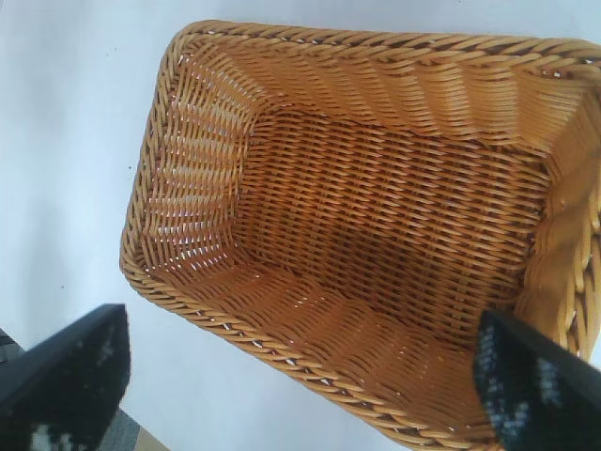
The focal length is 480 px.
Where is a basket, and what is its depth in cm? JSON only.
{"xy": [349, 192], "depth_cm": 33.7}
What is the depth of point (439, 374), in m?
0.265
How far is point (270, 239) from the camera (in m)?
0.367
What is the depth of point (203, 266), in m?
0.358
